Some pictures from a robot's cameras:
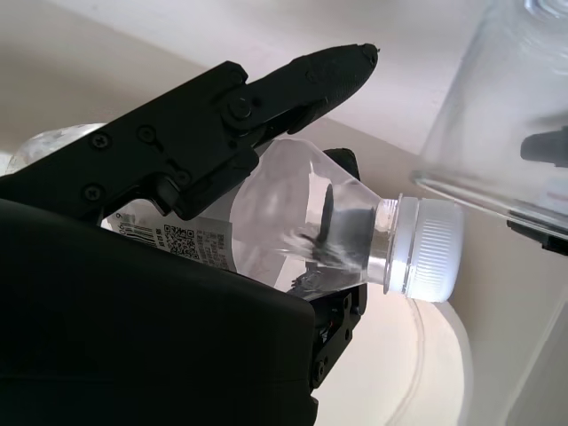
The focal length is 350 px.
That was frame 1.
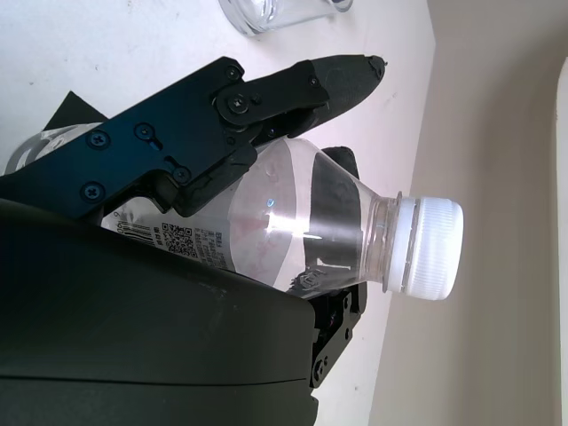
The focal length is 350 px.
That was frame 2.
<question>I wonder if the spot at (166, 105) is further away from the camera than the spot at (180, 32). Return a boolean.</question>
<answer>False</answer>
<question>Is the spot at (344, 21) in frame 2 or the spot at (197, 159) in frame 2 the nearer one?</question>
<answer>spot at (197, 159) in frame 2</answer>
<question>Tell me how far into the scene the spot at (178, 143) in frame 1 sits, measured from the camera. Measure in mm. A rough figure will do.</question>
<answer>76</answer>
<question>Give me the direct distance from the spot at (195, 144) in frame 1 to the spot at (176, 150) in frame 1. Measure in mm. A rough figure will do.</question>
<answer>5</answer>
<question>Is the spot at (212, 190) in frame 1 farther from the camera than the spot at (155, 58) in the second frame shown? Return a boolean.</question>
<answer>False</answer>
